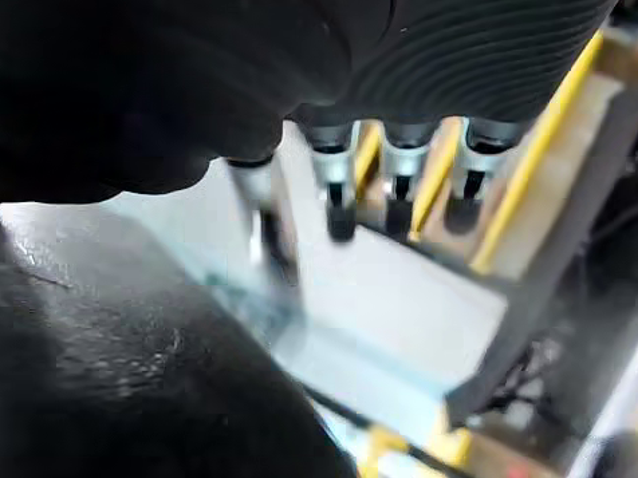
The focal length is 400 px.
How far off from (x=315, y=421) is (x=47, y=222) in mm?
73

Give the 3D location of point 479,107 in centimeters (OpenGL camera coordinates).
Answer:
(3.4, 2.7, -8.7)

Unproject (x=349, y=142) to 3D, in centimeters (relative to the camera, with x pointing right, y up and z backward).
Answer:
(1.0, 3.0, -13.1)

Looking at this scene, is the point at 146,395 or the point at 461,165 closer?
the point at 146,395

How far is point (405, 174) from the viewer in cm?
14.8

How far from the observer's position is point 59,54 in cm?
5.5

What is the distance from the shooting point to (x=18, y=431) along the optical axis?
0.05m

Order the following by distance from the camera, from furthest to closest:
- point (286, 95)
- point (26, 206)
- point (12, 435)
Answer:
point (26, 206), point (286, 95), point (12, 435)

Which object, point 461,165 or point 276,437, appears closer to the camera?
point 276,437

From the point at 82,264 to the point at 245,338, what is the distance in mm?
34

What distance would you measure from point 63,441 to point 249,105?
53mm

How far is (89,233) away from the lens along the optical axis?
91mm

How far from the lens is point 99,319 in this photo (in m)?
0.07

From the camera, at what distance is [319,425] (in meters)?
0.07

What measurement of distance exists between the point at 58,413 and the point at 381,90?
2.86 inches

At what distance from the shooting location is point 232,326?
8.5 cm

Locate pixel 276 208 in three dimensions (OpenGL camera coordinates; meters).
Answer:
(-0.014, 0.011, -0.149)

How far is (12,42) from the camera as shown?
2.07 inches

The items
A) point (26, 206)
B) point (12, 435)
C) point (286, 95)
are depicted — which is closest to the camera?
point (12, 435)

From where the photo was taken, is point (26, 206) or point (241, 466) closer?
point (241, 466)

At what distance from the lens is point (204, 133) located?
0.232ft

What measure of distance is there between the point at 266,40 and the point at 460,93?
4.2 cm

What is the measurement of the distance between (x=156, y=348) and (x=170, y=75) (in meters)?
0.04
